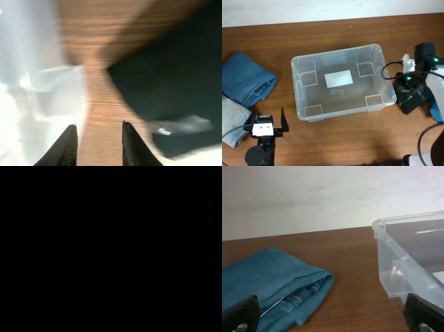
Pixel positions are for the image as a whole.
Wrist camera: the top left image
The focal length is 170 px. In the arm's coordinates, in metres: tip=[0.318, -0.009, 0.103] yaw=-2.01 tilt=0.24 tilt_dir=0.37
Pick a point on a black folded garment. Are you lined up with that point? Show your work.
Black folded garment: at (187, 83)
Going straight down, the gripper lands at: (109, 77)
Error right in the image ≈ 0.085 m
Error up in the image ≈ -0.001 m
Image right, in the arm's axes = (cos(yaw), sin(yaw)) = (cos(-2.01), sin(-2.01)) = (-0.425, -0.905)
Image up, in the arm's axes = (-sin(yaw), cos(yaw)) = (0.905, -0.425)
Move = error right × image right + error up × image up = 0.085 × (-0.425, -0.905) + (-0.001) × (0.905, -0.425) = (-0.037, -0.077) m
New position = tip + move = (0.318, -0.009) + (-0.037, -0.077) = (0.281, -0.086) m
Length of the move = √((-0.037)² + (-0.077)²) = 0.085 m
Lined up (within 0.02 m)? 0.085 ≥ 0.02, so no
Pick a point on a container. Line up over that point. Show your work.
Container: at (6, 83)
Going straight down, the gripper lands at: (109, 77)
Error right in the image ≈ -0.147 m
Error up in the image ≈ -0.019 m
Image right, in the arm's axes = (cos(yaw), sin(yaw)) = (cos(-2.01), sin(-2.01)) = (-0.425, -0.905)
Image up, in the arm's axes = (-sin(yaw), cos(yaw)) = (0.905, -0.425)
Move = error right × image right + error up × image up = -0.147 × (-0.425, -0.905) + (-0.019) × (0.905, -0.425) = (0.045, 0.141) m
New position = tip + move = (0.318, -0.009) + (0.045, 0.141) = (0.363, 0.132) m
Length of the move = √(0.045² + 0.141²) = 0.148 m
Lined up before moving (within 0.02 m)? 0.148 ≥ 0.02, so no
